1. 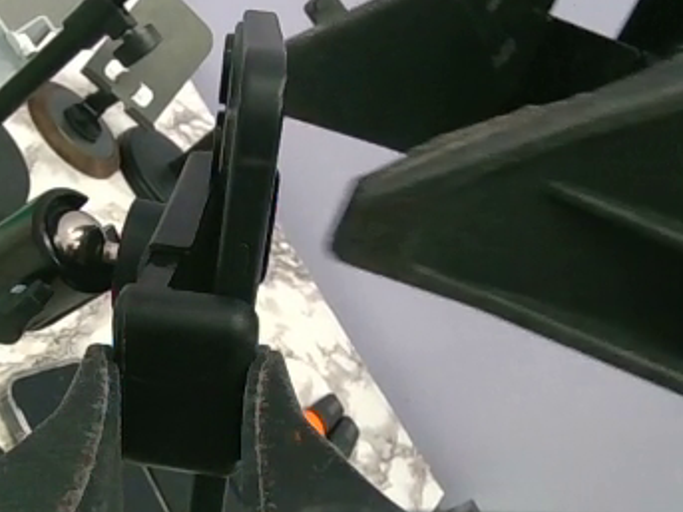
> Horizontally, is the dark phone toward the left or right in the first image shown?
Left.
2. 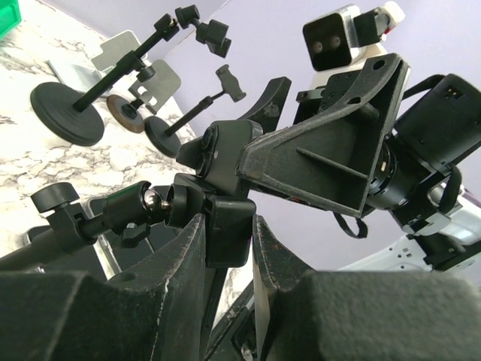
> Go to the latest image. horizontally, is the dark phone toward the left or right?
Left.
